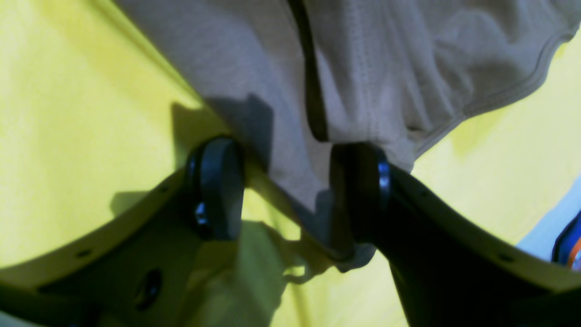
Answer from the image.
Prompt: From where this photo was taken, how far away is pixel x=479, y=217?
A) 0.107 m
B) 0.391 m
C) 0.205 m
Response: C)

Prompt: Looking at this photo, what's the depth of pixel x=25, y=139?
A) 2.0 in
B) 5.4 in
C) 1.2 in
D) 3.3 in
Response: D)

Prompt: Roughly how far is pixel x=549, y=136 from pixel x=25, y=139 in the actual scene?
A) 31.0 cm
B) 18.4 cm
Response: A)

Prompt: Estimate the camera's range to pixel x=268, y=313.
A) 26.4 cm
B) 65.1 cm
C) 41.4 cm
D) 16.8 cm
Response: D)

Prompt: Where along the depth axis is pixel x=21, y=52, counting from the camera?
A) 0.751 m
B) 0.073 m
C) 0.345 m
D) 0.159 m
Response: B)

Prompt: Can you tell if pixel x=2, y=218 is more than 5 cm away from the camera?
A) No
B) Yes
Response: B)

